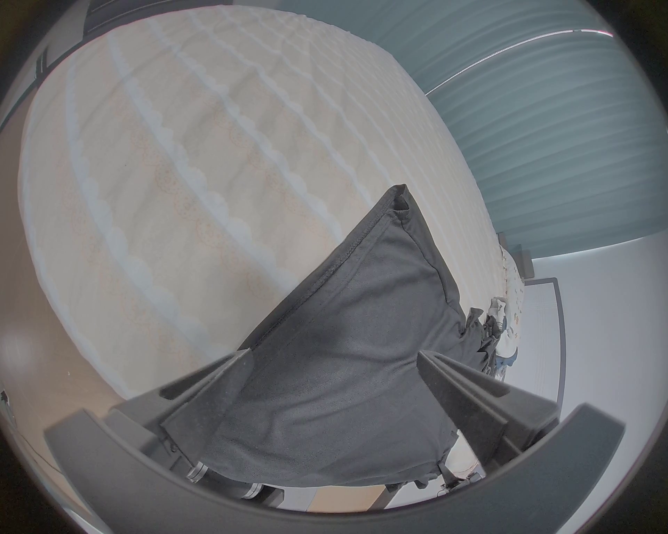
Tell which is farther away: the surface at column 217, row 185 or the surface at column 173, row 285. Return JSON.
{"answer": "surface at column 217, row 185"}

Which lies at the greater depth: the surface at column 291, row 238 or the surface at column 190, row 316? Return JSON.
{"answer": "surface at column 291, row 238"}

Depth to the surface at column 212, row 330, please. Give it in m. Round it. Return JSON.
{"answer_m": 0.11}

